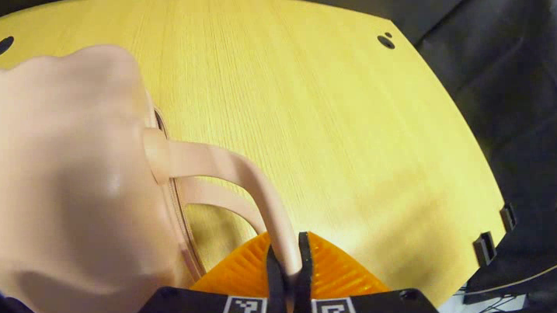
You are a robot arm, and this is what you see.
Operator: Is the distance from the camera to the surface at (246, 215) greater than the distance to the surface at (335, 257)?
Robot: yes
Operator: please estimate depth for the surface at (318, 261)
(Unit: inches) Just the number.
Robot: 4.2
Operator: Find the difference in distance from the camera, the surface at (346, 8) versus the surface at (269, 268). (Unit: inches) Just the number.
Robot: 15.6
